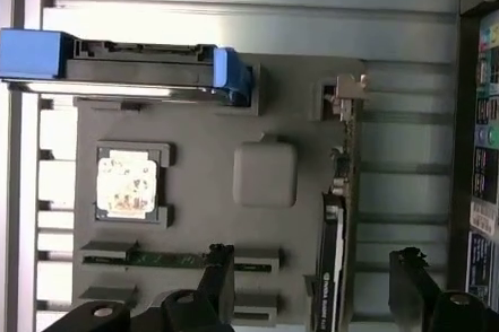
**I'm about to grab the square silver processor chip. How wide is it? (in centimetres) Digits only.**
4.4

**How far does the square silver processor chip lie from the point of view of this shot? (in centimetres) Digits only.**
32.7

